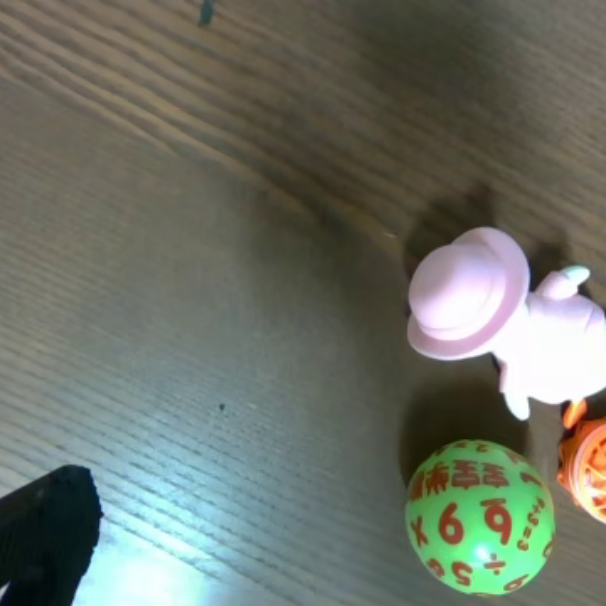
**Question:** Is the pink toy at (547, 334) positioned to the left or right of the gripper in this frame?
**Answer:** Right.

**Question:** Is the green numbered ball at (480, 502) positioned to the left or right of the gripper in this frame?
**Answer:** Right.

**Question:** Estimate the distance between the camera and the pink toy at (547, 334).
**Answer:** 249 mm.

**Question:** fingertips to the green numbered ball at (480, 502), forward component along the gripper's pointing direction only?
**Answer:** 93 mm.

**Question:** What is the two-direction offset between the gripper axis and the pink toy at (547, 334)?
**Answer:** 92 mm to the right, 50 mm down.

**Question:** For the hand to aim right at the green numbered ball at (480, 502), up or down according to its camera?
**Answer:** Down.

